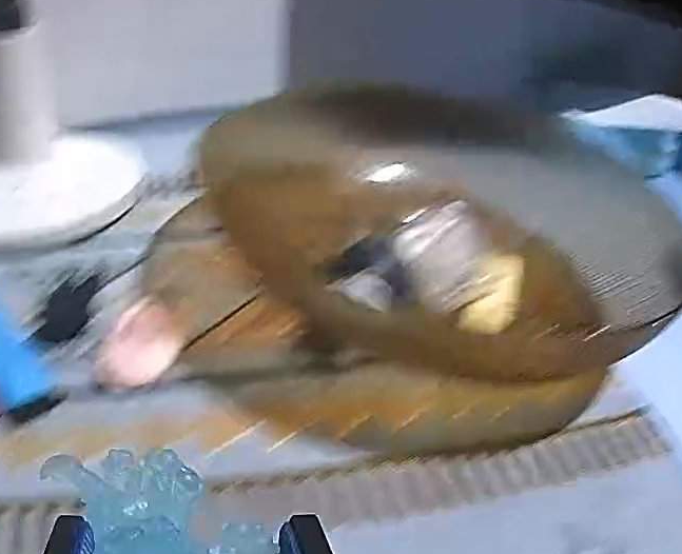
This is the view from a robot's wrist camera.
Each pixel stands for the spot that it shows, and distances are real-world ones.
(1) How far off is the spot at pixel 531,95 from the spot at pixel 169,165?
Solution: About 34.7cm.
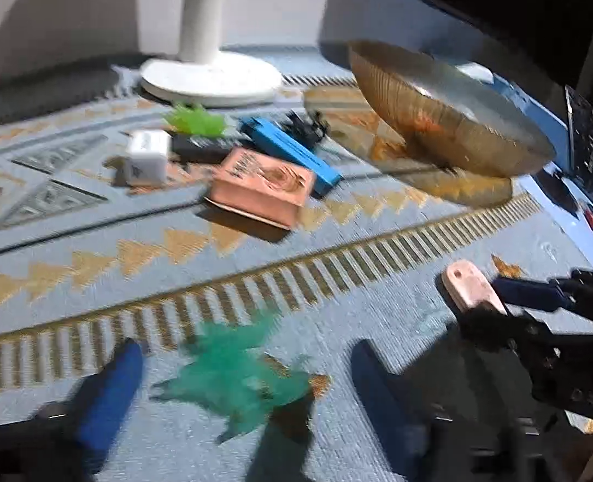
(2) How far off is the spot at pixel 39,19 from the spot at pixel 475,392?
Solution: About 53.0cm.
